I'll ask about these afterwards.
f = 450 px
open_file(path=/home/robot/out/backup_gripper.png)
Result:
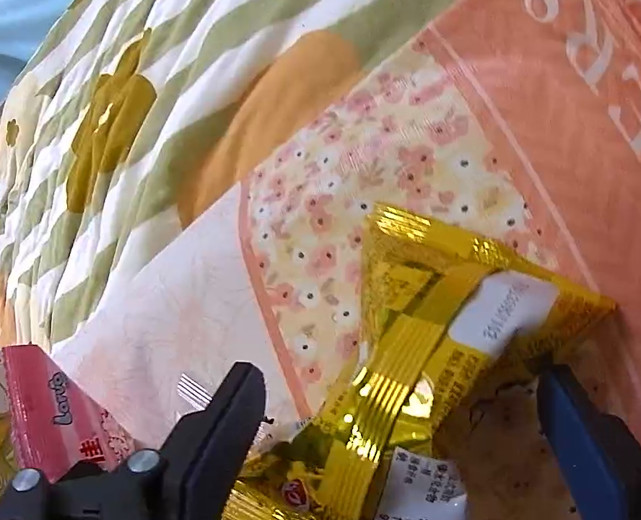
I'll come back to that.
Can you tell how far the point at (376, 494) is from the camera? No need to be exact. About 9 cm from the camera.
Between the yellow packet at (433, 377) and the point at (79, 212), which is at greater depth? The point at (79, 212) sits farther back.
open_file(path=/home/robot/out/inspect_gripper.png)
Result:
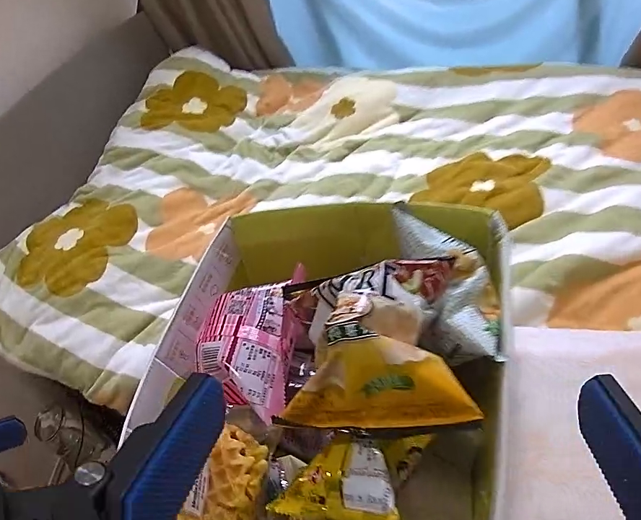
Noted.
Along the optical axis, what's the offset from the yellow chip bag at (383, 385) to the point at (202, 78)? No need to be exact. 107 cm behind.
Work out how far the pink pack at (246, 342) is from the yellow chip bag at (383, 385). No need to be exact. About 11 cm, straight-line.
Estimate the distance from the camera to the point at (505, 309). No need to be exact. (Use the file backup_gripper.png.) Looks like 10 cm.
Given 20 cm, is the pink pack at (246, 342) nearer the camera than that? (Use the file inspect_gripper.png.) no
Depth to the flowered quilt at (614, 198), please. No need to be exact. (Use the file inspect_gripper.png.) Somewhere near 67 cm.
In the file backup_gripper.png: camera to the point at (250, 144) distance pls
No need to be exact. Estimated at 45 cm.
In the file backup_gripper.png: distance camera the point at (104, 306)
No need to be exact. That's 26 cm.
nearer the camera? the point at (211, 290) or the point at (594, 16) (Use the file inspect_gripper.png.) Looks like the point at (211, 290).
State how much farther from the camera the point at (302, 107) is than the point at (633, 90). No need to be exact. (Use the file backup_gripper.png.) 32 cm more distance.
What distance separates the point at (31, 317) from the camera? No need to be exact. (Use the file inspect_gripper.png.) Its depth is about 82 cm.
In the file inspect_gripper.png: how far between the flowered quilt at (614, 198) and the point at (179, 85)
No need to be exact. Around 121 cm.
